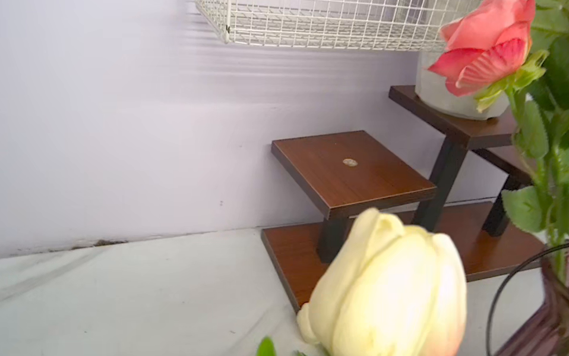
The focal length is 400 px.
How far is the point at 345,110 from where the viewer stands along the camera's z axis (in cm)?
58.8

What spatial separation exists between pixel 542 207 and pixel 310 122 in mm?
318

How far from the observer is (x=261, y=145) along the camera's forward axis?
0.567 meters

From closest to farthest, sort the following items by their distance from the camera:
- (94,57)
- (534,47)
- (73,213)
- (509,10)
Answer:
(509,10) → (534,47) → (94,57) → (73,213)

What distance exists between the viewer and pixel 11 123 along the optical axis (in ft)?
1.467

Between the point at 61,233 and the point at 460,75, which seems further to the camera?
the point at 61,233

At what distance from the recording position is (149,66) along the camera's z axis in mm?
468

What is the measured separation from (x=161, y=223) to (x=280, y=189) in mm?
184

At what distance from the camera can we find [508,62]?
27.6 centimetres

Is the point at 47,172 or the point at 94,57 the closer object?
the point at 94,57

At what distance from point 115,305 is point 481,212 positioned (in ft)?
2.090

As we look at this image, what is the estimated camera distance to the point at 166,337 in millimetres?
456

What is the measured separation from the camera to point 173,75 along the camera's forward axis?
18.96 inches

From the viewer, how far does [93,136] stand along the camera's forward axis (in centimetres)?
48.5

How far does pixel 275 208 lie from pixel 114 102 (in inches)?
10.96

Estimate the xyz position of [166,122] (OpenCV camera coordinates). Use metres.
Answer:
(-0.152, -0.067, 0.506)

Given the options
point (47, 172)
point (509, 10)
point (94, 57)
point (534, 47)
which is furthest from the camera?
point (47, 172)

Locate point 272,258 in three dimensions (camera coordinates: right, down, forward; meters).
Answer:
(-0.020, 0.111, 0.584)

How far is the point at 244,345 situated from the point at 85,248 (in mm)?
266

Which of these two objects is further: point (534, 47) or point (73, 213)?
point (73, 213)

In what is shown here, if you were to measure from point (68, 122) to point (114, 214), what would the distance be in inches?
5.43

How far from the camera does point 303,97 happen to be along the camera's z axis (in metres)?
0.555

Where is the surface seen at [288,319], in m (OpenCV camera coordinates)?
(0.003, 0.167, 0.506)
